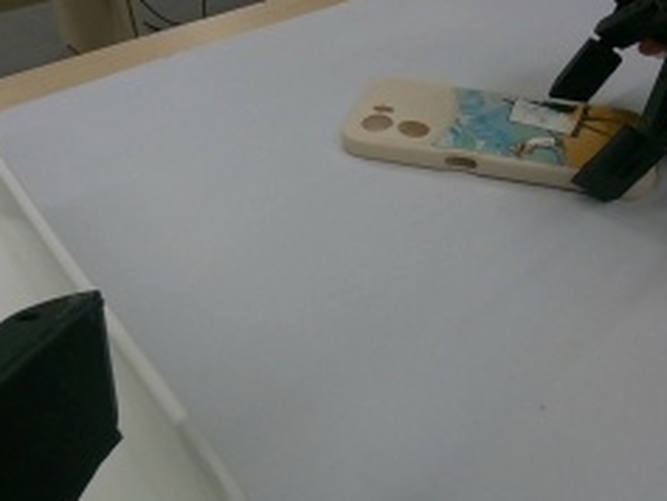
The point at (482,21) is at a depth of 19.4in.
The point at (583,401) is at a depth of 8.6in.
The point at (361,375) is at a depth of 9.1in.
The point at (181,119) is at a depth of 15.0in.
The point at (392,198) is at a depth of 12.5in.
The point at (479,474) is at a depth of 7.8in.
